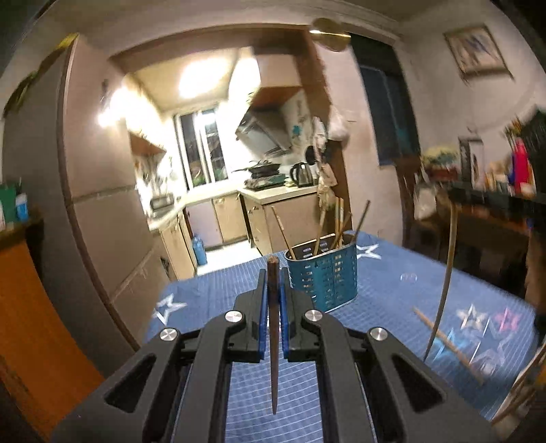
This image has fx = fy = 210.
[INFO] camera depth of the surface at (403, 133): 1.63 m.
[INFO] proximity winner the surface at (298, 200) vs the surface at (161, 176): The surface at (298, 200).
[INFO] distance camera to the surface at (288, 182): 1.90 m.
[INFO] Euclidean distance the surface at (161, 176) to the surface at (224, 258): 1.64 m.
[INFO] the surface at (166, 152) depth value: 2.80 m.
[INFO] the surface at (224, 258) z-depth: 2.64 m.
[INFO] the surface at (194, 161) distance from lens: 3.13 m.
